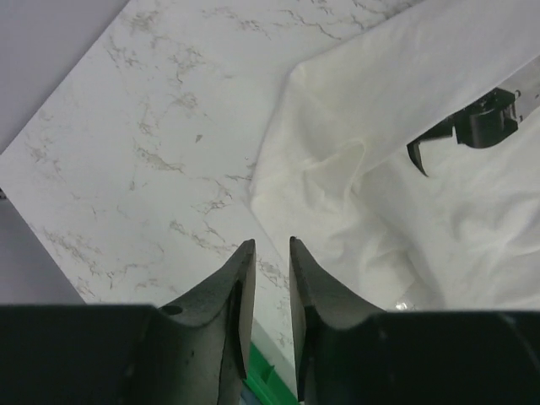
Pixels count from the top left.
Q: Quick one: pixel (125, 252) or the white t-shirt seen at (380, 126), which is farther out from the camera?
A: pixel (125, 252)
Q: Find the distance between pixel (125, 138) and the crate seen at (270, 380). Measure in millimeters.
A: 337
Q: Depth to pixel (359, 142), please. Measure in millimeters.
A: 340
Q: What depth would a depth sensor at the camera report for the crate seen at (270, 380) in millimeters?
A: 381
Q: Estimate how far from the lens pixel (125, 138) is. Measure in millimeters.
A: 406
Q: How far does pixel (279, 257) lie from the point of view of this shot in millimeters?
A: 385
